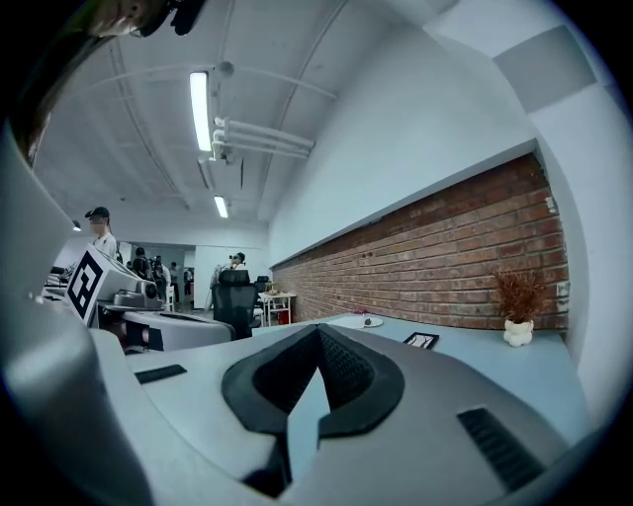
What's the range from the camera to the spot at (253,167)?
The spot at (253,167) sits about 2.65m away.
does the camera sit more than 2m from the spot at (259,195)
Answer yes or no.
yes
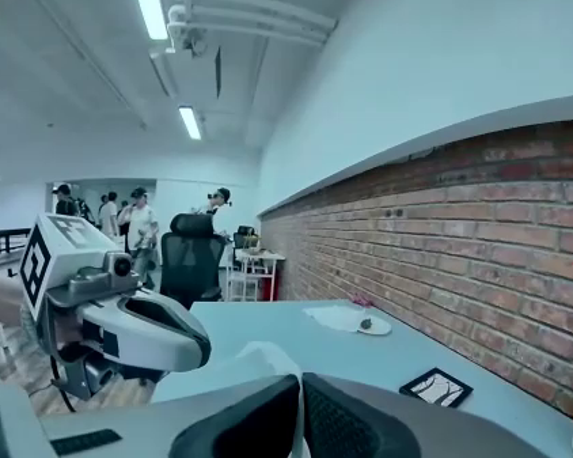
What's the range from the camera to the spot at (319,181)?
The spot at (319,181) sits about 1.39m away.
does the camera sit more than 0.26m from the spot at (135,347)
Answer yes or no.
no
